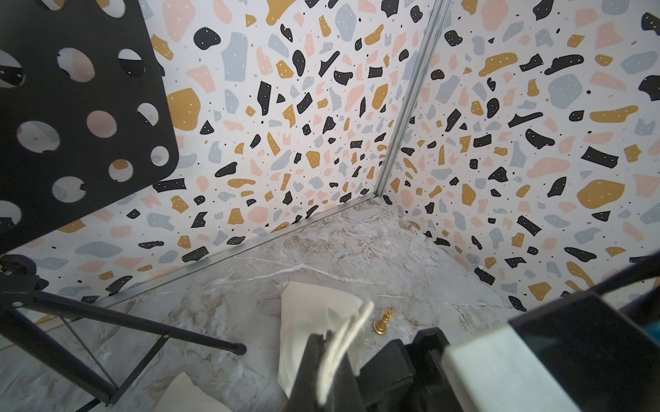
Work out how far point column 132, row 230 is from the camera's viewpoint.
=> Approximately 45.5 centimetres
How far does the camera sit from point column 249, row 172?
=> Approximately 54.7 centimetres
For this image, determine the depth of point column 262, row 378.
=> Approximately 41.4 centimetres
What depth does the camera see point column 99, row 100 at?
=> Approximately 20.5 centimetres
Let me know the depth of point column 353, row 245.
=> Approximately 68.5 centimetres
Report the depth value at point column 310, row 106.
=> Approximately 55.1 centimetres
